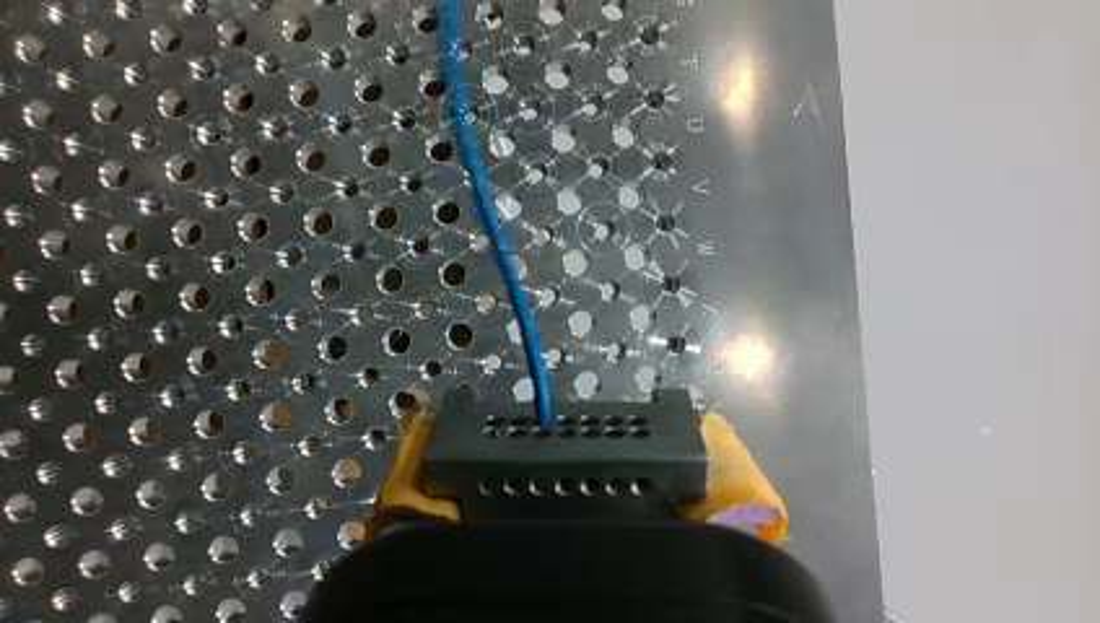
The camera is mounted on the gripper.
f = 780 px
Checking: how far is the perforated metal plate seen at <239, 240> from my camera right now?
25 centimeters
